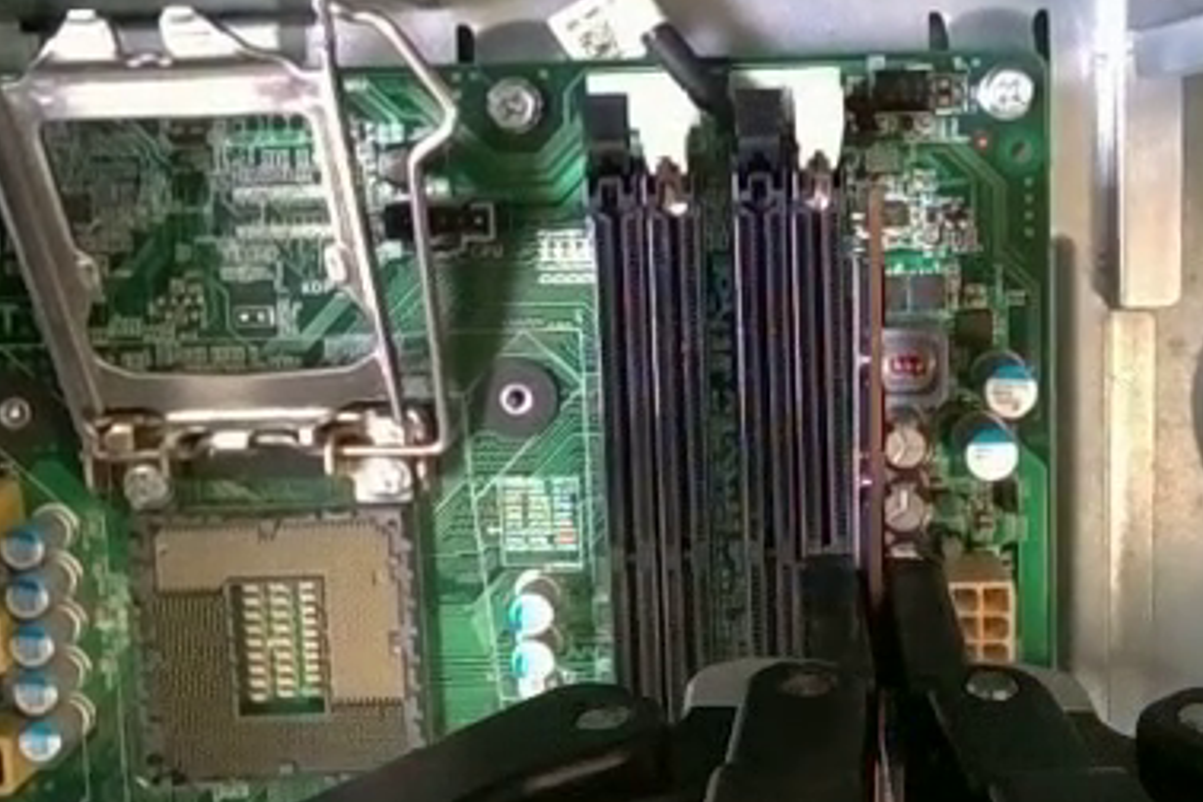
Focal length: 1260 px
(1) Suppose the planner flips the frame vertically. Which side, right or left, holds the CPU socket?
Solution: left
(2) Is it untrue that the ram is not left of the CPU socket?
Solution: no
(3) Suppose a camera move to centre the ram is too small. Which side of centre will the ram still be on, left or right?
Solution: right
